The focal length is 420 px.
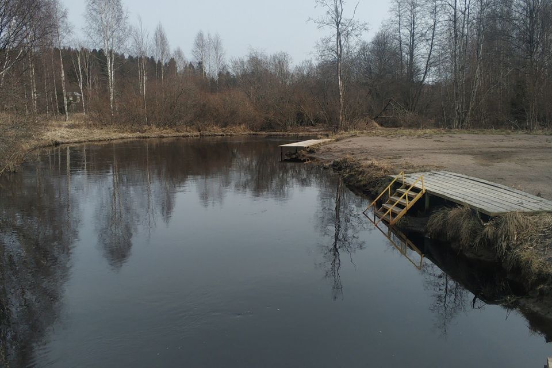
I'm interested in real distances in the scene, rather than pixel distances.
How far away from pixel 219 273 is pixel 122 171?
12.0 metres

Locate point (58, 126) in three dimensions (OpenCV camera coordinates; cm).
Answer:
(-1745, -459, 3378)

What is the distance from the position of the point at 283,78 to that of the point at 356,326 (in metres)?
48.4

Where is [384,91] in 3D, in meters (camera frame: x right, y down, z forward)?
(11.25, -9.64, 43.72)

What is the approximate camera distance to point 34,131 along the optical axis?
642 inches

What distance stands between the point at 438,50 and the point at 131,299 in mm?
40885

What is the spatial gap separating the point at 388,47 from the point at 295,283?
146 feet

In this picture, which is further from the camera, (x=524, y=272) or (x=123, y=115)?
(x=123, y=115)

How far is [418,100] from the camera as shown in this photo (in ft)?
140

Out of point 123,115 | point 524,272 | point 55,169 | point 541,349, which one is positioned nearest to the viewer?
point 541,349

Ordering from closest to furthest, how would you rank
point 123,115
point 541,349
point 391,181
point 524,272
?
1. point 541,349
2. point 524,272
3. point 391,181
4. point 123,115

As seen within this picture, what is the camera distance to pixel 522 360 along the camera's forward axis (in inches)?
189

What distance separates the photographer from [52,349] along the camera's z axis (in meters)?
4.86

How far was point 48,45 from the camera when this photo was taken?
17.3 meters

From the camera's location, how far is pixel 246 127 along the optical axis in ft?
143

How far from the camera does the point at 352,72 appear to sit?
146 feet

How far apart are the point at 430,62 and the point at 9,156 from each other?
37388 millimetres

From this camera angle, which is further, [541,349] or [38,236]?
[38,236]

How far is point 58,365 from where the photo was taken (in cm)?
455

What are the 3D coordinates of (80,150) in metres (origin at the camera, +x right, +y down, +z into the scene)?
(-11.72, -1.98, 25.22)

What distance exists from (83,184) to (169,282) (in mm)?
9382

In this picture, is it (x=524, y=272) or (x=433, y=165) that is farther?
(x=433, y=165)

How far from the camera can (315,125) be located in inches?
1725
